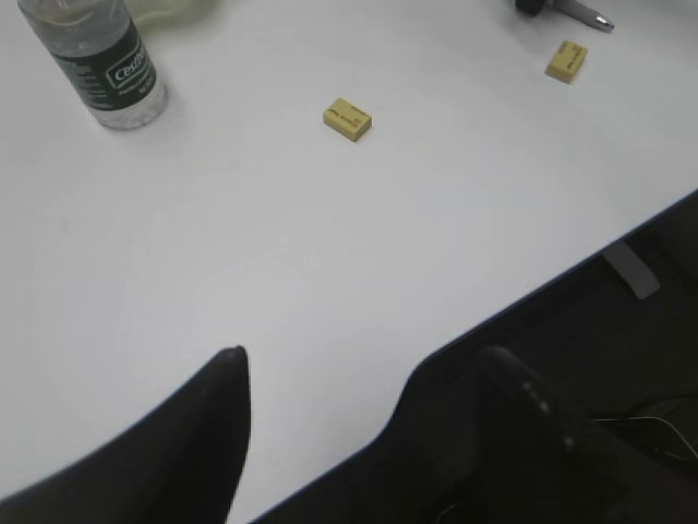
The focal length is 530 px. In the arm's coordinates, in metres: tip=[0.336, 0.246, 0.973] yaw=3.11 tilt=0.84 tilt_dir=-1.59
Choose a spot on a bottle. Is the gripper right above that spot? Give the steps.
Bottle: pixel (91, 37)
Spot straight below the gripper: (357, 505)
Gap right in the picture ≈ -0.169 m
Gap up in the picture ≈ 0.244 m
Picture right, in the arm's axes = (cos(yaw), sin(yaw)) = (cos(3.11), sin(3.11)) = (-1.000, 0.032)
Picture up, in the arm's axes = (-sin(yaw), cos(yaw)) = (-0.032, -1.000)
Move = gap right · picture right + gap up · picture up = -0.169 · (-1.000, 0.032) + 0.244 · (-0.032, -1.000) = (0.161, -0.249) m
New position = tip + move = (0.336, 0.246) + (0.161, -0.249) = (0.497, -0.003) m
Length of the move = √(0.161² + (-0.249)²) = 0.297 m
Lined up (within 0.02 m)? 0.297 ≥ 0.02, so no
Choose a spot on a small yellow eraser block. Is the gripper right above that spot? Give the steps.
Small yellow eraser block: pixel (343, 117)
Spot straight below the gripper: (357, 505)
Gap right in the picture ≈ -0.013 m
Gap up in the picture ≈ 0.244 m
Picture right, in the arm's axes = (cos(yaw), sin(yaw)) = (cos(3.11), sin(3.11)) = (-1.000, 0.032)
Picture up, in the arm's axes = (-sin(yaw), cos(yaw)) = (-0.032, -1.000)
Move = gap right · picture right + gap up · picture up = -0.013 · (-1.000, 0.032) + 0.244 · (-0.032, -1.000) = (0.005, -0.244) m
New position = tip + move = (0.336, 0.246) + (0.005, -0.244) = (0.341, 0.002) m
Length of the move = √(0.005² + (-0.244)²) = 0.244 m
Lined up (within 0.02 m)? 0.244 ≥ 0.02, so no
